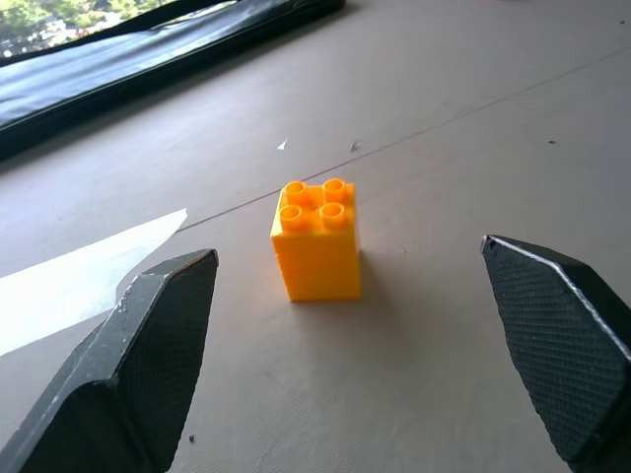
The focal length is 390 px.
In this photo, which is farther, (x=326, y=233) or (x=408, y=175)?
(x=408, y=175)

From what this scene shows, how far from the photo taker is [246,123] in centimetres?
32.3

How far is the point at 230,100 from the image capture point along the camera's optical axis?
365 mm

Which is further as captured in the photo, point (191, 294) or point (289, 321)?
point (289, 321)

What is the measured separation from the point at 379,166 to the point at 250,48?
30.0 cm

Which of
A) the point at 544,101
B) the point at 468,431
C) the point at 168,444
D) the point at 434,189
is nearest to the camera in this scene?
the point at 168,444

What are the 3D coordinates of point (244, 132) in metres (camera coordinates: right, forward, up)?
(-0.058, 0.311, 0.086)

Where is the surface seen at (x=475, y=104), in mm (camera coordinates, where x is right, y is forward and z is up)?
(114, 275, 96)

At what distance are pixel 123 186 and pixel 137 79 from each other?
184 mm

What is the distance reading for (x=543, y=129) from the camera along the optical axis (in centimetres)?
23.8

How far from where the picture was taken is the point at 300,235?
146mm

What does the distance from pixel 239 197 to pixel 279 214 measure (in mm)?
98

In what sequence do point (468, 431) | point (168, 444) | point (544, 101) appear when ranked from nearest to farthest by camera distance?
point (168, 444) < point (468, 431) < point (544, 101)

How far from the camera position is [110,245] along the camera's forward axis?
22.8cm

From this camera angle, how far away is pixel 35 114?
0.356 metres

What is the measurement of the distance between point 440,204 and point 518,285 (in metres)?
0.119

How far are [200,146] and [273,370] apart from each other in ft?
0.700

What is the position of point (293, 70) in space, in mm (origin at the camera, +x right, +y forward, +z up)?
(-23, 384, 169)

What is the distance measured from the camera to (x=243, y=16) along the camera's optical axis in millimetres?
475

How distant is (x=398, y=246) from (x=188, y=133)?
0.226m

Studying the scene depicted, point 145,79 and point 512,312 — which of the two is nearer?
point 512,312

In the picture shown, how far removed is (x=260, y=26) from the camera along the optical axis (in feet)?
1.469

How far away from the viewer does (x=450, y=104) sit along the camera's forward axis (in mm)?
282
